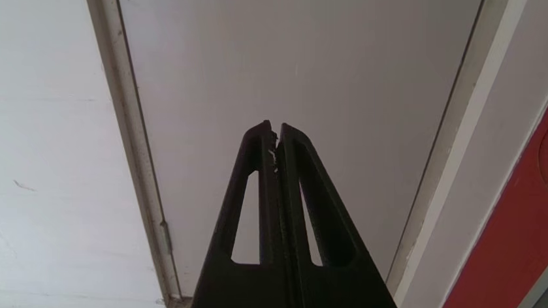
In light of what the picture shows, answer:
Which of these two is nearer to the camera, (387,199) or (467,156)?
(467,156)

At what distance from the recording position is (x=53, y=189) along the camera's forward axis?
0.78m

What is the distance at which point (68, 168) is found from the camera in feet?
2.46

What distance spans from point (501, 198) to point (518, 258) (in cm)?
10.5

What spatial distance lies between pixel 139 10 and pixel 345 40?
0.30 meters

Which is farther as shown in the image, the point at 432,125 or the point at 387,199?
the point at 387,199

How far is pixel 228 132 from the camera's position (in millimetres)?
740

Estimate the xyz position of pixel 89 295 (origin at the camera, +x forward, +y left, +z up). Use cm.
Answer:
(102.9, 46.8, -35.9)

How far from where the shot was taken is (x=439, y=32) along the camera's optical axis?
62.9cm

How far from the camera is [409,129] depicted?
0.74 meters

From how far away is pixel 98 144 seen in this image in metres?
0.71

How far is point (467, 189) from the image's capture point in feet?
2.54

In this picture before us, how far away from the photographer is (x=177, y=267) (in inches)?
39.57

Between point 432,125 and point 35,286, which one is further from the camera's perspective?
point 35,286

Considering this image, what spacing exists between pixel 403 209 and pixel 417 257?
12.5 centimetres

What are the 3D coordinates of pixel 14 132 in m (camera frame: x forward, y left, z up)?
(0.696, 0.454, 0.038)

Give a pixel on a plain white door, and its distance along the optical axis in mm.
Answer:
(302, 47), 640 mm

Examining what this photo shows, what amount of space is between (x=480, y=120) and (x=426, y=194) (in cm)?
20.0
